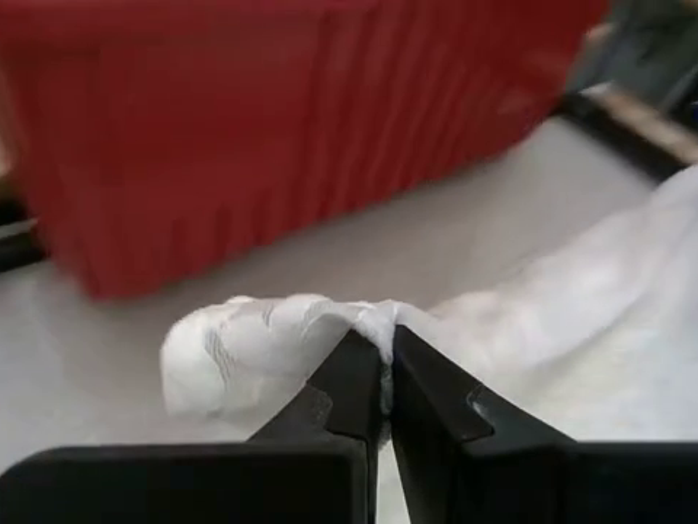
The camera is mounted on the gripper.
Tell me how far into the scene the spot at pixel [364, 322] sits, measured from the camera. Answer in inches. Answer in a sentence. The estimated depth of the spot at pixel [364, 322] from the camera is 4.0 inches.
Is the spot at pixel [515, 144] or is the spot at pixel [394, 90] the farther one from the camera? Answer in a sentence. Comparing how far the spot at pixel [515, 144] and the spot at pixel [394, 90] are from the camera, the farther is the spot at pixel [515, 144].
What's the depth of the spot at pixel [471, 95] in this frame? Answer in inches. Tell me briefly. The spot at pixel [471, 95] sits 15.6 inches from the camera.
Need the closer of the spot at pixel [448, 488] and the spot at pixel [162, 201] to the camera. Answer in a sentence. In the comparison between the spot at pixel [448, 488] and the spot at pixel [162, 201], the closer to the camera is the spot at pixel [448, 488].
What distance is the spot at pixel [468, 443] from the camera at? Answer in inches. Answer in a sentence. Looking through the camera, the spot at pixel [468, 443] is about 2.3 inches away.
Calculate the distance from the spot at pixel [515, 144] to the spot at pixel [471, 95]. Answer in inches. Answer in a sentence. A string stretched from the spot at pixel [515, 144] to the spot at pixel [471, 95] would measure 7.1 inches.
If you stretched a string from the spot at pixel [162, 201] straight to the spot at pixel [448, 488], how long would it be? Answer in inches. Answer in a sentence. In the real scene, the spot at pixel [162, 201] and the spot at pixel [448, 488] are separated by 10.0 inches, point to point.
